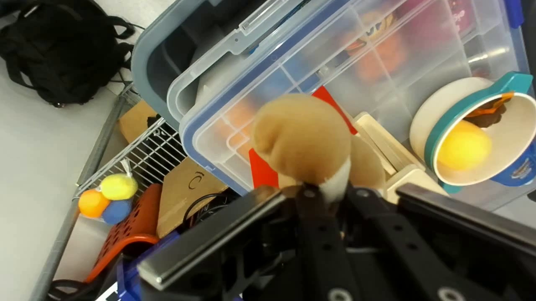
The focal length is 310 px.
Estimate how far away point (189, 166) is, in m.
0.74
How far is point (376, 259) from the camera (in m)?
0.09
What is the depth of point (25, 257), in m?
0.65
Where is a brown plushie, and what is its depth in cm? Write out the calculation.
Pixel: (306, 144)
Endpoints: (292, 178), (346, 125)
Size in the image = √((346 - 292)² + (178 - 125)²) = 76 px
True size ≈ 3.8 cm
Distance from the camera = focal length × true size / size in the image = 310 × 3.8 / 76 = 15.5 cm
